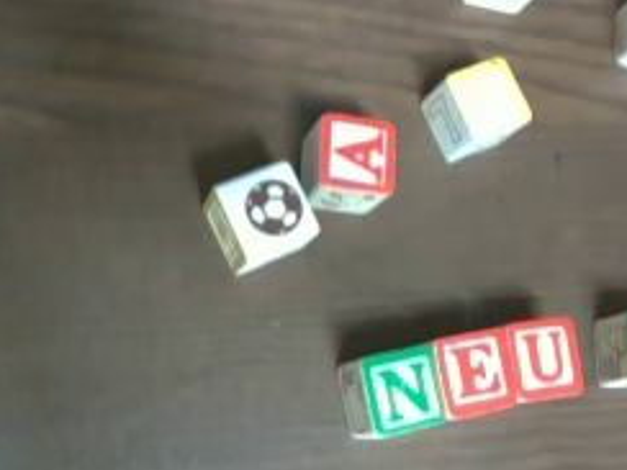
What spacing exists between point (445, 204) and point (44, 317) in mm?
168

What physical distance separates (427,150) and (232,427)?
144 millimetres

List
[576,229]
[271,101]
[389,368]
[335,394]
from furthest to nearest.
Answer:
[576,229] → [271,101] → [335,394] → [389,368]

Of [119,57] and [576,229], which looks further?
[576,229]

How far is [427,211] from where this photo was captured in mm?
356

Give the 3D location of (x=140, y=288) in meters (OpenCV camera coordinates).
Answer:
(-0.064, 0.020, 0.317)

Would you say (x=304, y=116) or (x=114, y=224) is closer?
(x=114, y=224)

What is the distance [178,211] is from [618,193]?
20.3 centimetres

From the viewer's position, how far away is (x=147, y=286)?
1.041 feet

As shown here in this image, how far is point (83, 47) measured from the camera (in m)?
0.333

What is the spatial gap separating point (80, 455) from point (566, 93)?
265 mm

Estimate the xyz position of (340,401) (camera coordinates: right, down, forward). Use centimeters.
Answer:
(1.1, 6.6, 32.6)

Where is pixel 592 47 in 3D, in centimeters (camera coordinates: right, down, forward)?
(13.6, -9.1, 40.1)

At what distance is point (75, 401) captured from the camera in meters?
0.301

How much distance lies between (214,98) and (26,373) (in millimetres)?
128

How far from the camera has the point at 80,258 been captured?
0.314 meters

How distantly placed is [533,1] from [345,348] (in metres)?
0.194

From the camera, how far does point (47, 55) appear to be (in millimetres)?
329

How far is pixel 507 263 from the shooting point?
1.182ft

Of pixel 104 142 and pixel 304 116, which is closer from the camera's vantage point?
pixel 104 142

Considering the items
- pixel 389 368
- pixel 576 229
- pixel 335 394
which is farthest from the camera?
pixel 576 229

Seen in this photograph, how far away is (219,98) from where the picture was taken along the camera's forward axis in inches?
13.49

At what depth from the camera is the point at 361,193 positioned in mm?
321
